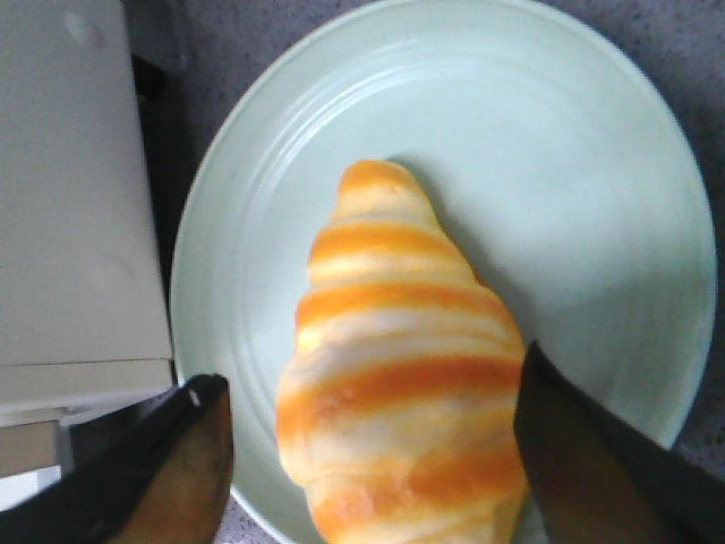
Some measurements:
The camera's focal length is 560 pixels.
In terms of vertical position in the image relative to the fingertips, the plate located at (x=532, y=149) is further up.
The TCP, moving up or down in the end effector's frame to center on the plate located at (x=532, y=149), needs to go 39 millimetres up.
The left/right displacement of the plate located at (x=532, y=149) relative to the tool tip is 55 millimetres to the right.
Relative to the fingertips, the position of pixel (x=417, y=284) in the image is higher.
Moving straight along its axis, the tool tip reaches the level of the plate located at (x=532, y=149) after 92 millimetres.
